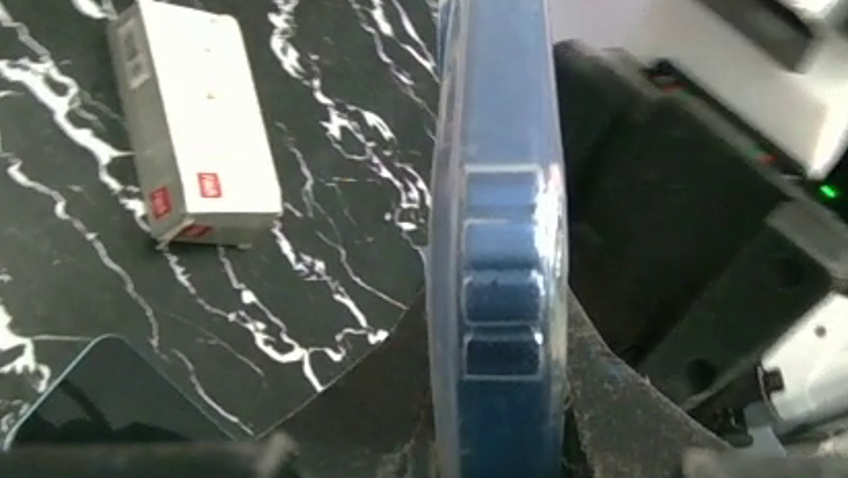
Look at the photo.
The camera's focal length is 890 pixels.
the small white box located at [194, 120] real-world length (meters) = 0.118
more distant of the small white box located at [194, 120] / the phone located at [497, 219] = small white box
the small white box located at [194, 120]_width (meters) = 0.060
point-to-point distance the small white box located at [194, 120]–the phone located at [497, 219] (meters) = 0.373
